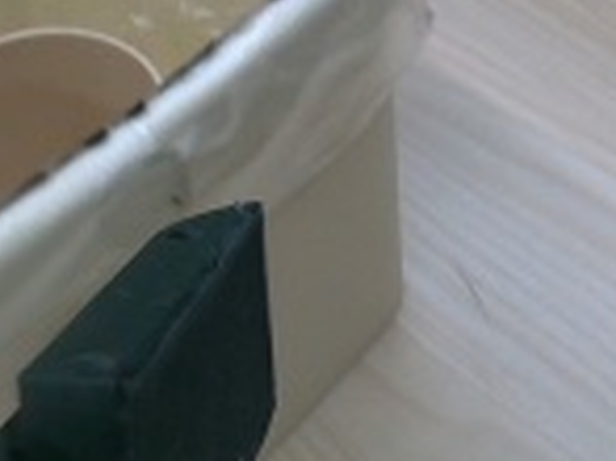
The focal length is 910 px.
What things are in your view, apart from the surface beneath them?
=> A pale box-like container with a whitish covering along its rim, a brown round thing with a pale edge, and a dark green gripper finger
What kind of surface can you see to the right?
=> It is a pale surface with a wood-grain look.
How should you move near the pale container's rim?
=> Slowly, without snagging or tearing the covering
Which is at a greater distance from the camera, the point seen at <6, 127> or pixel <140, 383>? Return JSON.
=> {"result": "point seen at <6, 127>"}
